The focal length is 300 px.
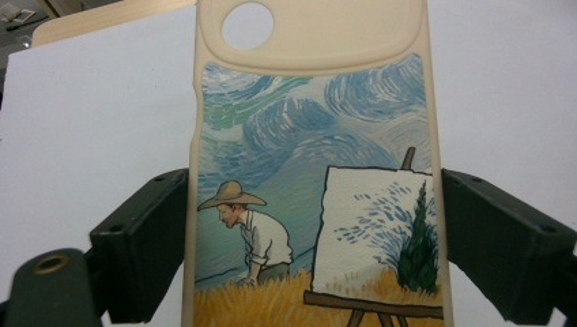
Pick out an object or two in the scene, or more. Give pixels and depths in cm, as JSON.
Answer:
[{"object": "easel", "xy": [374, 235], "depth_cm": 7.7}]

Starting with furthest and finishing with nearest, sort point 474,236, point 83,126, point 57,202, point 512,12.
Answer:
point 512,12 > point 83,126 > point 57,202 > point 474,236

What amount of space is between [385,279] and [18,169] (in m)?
0.275

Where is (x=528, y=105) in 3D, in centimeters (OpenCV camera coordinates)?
(19.1, -4.6, 23.3)

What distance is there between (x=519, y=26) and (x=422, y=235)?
0.320 m

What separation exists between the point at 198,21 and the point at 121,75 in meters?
0.230

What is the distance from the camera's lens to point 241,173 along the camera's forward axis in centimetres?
8.0

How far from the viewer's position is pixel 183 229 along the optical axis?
8.2 cm

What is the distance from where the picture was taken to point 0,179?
22.0cm

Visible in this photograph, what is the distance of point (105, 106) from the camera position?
25.5 centimetres

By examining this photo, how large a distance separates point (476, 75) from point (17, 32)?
2.070 m

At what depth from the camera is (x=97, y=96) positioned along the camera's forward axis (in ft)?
0.864

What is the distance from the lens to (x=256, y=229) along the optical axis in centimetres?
7.7

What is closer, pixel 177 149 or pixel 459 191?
pixel 459 191

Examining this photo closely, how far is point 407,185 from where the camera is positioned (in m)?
0.080

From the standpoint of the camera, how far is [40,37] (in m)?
0.357

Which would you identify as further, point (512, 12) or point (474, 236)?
point (512, 12)

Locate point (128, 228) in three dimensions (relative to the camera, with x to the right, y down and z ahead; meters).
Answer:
(-0.033, 0.013, 0.061)
